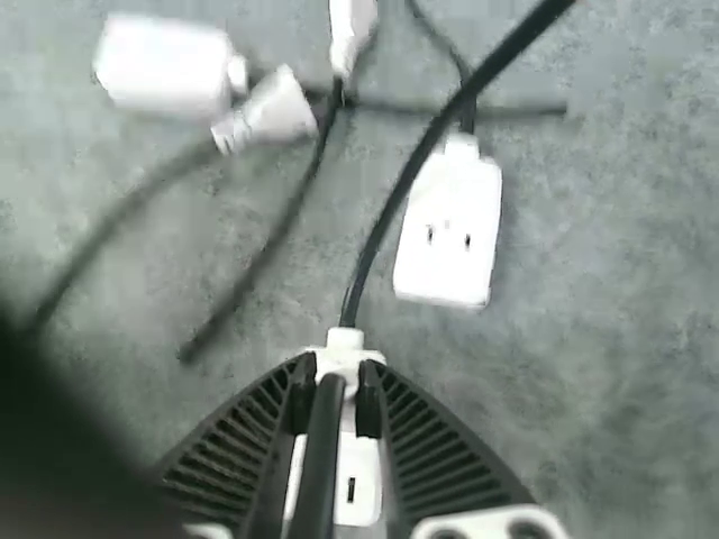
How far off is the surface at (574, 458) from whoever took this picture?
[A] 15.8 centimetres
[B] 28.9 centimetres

[A] 15.8 centimetres

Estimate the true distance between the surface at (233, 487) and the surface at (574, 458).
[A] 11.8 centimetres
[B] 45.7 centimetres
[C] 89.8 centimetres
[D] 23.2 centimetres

[A] 11.8 centimetres

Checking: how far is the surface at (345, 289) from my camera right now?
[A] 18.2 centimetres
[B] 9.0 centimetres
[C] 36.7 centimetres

[A] 18.2 centimetres

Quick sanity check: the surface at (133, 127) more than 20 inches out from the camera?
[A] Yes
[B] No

[B] No

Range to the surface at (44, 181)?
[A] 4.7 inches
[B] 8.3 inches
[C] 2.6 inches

[B] 8.3 inches

